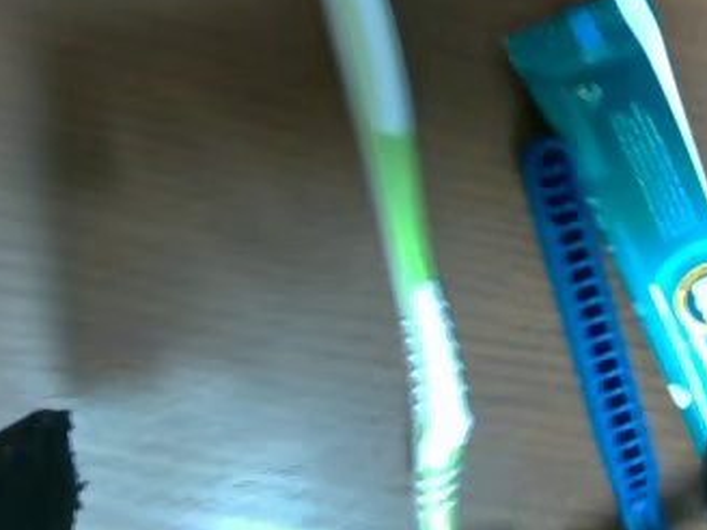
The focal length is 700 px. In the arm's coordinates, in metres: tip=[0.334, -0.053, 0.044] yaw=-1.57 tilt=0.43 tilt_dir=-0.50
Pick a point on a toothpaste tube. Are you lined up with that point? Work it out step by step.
Toothpaste tube: at (589, 57)
Going straight down, the gripper lands at: (316, 333)
Gap right in the picture: about 0.057 m
Gap up in the picture: about 0.060 m
Picture right, in the arm's axes = (cos(yaw), sin(yaw)) = (cos(-1.57), sin(-1.57)) = (0.001, -1.000)
Picture up, in the arm's axes = (-sin(yaw), cos(yaw)) = (1.000, 0.001)
Move = gap right * picture right + gap up * picture up = 0.057 * (0.001, -1.000) + 0.060 * (1.000, 0.001) = (0.060, -0.057) m
Goal = tip + move = (0.334, -0.053) + (0.060, -0.057) = (0.394, -0.110) m
Length of the move = sqrt(0.060^2 + (-0.057)^2) = 0.083 m
Lined up (within 0.02 m)? 0.083 >= 0.02, so no
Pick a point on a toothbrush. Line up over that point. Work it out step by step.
Toothbrush: at (358, 14)
Going straight down, the gripper lands at: (316, 333)
Gap right in the picture: about 0.008 m
Gap up in the picture: about 0.067 m
Picture right, in the arm's axes = (cos(yaw), sin(yaw)) = (cos(-1.57), sin(-1.57)) = (0.001, -1.000)
Picture up, in the arm's axes = (-sin(yaw), cos(yaw)) = (1.000, 0.001)
Move = gap right * picture right + gap up * picture up = 0.008 * (0.001, -1.000) + 0.067 * (1.000, 0.001) = (0.067, -0.008) m
Goal = tip + move = (0.334, -0.053) + (0.067, -0.008) = (0.401, -0.061) m
Length of the move = sqrt(0.067^2 + (-0.008)^2) = 0.067 m
Lined up to begin with (within 0.02 m)? 0.067 >= 0.02, so no
